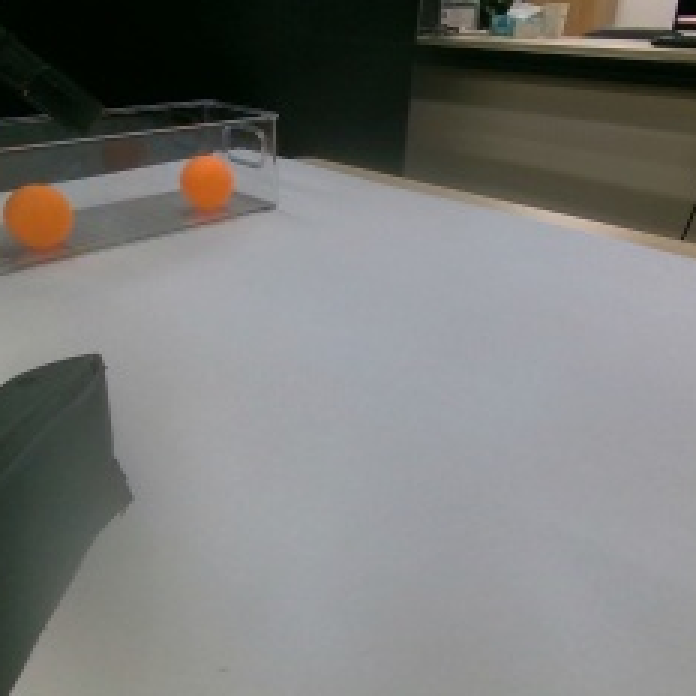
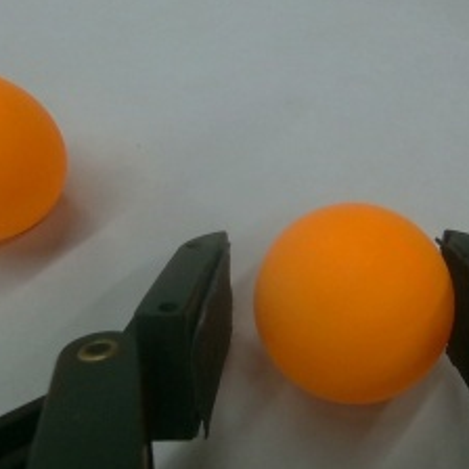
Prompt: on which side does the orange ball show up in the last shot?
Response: right

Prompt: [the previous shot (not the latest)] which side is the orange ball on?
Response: left

